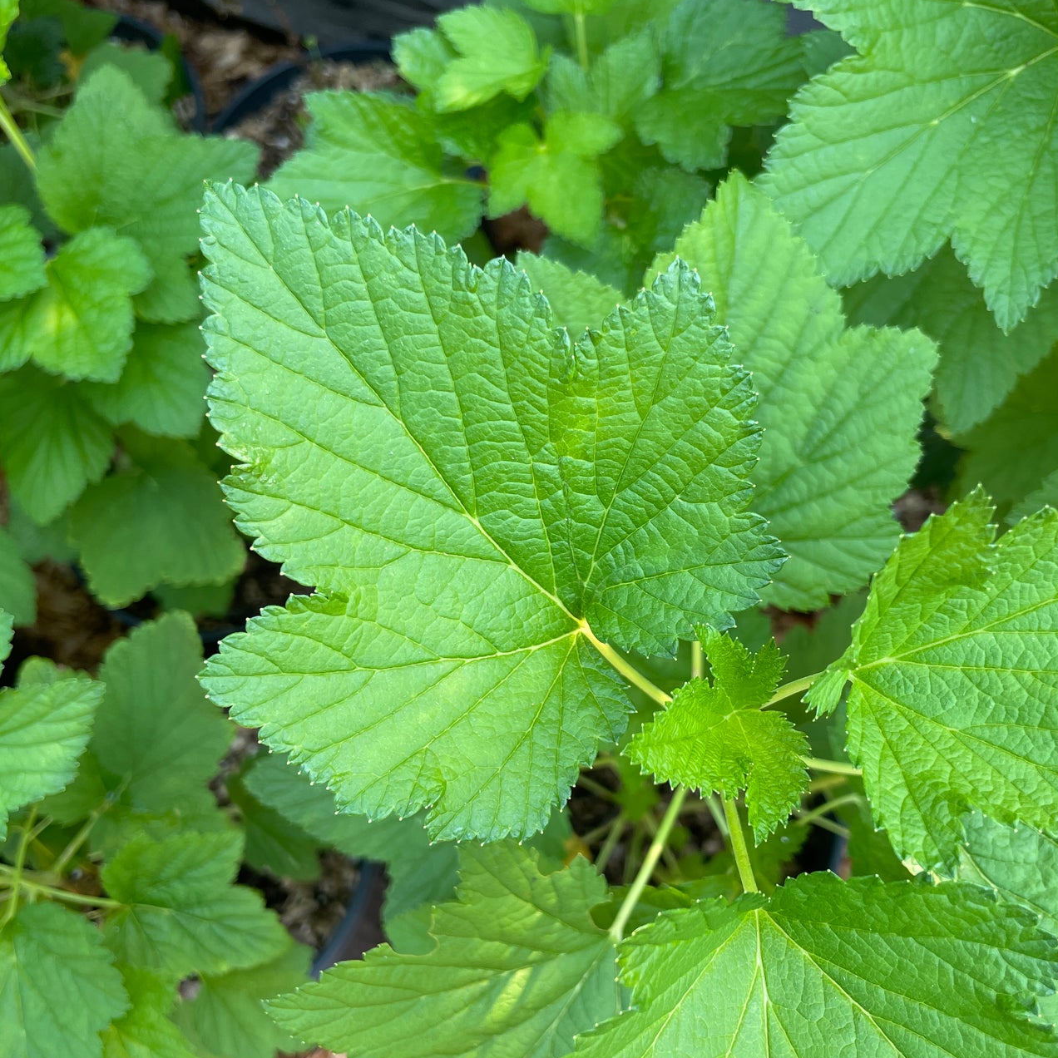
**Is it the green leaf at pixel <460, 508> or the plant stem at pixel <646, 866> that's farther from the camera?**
plant stem

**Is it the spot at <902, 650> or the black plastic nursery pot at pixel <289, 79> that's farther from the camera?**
black plastic nursery pot at pixel <289, 79>

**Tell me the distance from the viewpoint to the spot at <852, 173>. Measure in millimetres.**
294

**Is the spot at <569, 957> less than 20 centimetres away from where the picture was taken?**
no

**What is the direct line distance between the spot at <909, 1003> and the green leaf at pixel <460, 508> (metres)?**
0.104

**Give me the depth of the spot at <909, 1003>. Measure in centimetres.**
22.7

